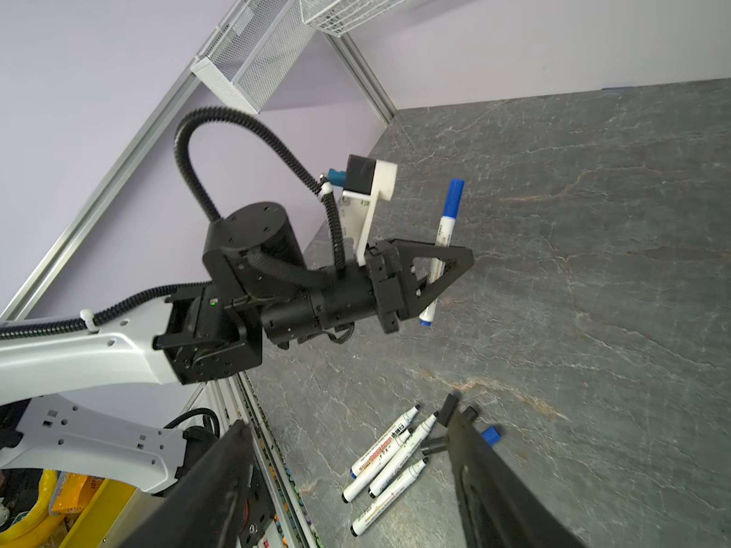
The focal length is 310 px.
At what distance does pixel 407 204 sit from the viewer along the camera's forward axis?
59.8cm

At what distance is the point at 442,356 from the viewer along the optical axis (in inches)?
16.45

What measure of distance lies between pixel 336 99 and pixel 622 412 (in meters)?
0.732

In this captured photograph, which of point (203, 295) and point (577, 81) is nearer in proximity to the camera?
point (203, 295)

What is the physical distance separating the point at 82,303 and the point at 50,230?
0.139 metres

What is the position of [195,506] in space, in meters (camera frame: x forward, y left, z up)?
(0.062, 0.035, -0.044)

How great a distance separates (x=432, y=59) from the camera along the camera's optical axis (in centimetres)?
59.7

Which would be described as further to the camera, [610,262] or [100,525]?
[100,525]

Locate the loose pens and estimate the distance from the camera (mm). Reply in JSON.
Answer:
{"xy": [387, 455], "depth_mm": 392}

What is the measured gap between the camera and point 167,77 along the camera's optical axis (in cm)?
53.4

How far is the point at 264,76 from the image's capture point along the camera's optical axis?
48.6cm

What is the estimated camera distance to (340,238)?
25.7 centimetres

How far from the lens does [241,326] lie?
0.847ft

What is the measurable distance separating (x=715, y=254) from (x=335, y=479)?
482 mm

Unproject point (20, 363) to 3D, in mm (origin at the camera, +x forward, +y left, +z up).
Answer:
(232, 273, -66)

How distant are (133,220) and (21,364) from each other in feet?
1.361

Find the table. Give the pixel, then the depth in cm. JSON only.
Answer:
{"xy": [619, 286], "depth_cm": 33.5}

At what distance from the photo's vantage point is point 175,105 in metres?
0.538
